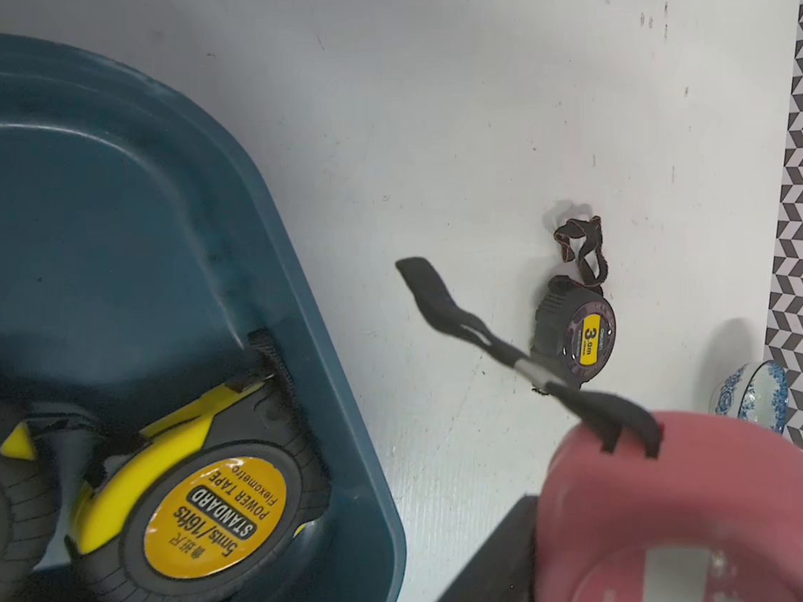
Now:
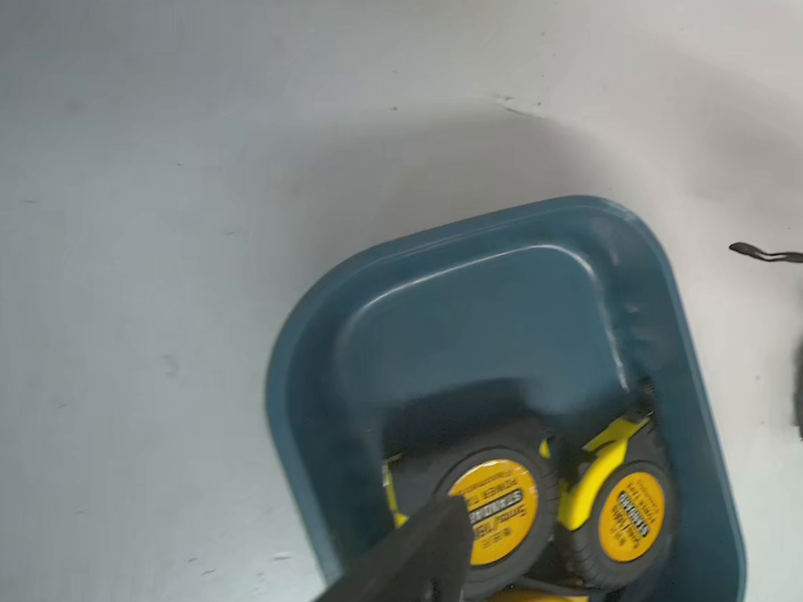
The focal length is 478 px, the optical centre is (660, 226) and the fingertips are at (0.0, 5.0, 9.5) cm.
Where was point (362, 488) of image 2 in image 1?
out of view
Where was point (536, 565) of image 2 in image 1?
out of view
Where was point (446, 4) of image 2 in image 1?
out of view
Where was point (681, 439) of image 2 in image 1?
[316, 408]
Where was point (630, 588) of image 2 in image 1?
[236, 600]
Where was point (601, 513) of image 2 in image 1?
[149, 522]
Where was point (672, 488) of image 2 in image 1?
[306, 468]
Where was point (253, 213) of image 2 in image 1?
out of view
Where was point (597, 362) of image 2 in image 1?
[188, 305]
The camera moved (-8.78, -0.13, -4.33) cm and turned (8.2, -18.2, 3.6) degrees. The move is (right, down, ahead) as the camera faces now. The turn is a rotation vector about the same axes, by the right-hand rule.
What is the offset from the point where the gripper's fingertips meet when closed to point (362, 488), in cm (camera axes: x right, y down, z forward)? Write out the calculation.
In image 1: out of view, so can't triangulate
Depth ~ 21.7 cm
Right of the camera ~ -13.7 cm
Down from the camera ~ 11.1 cm
From the fingertips = (right, down, depth) - fingertips = (-13.7, 11.1, 21.7) - (0.0, 5.0, 9.5) = (-13.7, 6.1, 12.2) cm
Is that point where the fingertips would close? no
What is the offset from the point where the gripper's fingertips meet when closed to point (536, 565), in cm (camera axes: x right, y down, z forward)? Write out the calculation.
In image 1: out of view, so can't triangulate
Depth ~ 25.9 cm
Right of the camera ~ -6.8 cm
Down from the camera ~ 17.2 cm
From the fingertips = (right, down, depth) - fingertips = (-6.8, 17.2, 25.9) - (0.0, 5.0, 9.5) = (-6.8, 12.2, 16.4) cm
Is that point where the fingertips would close? no
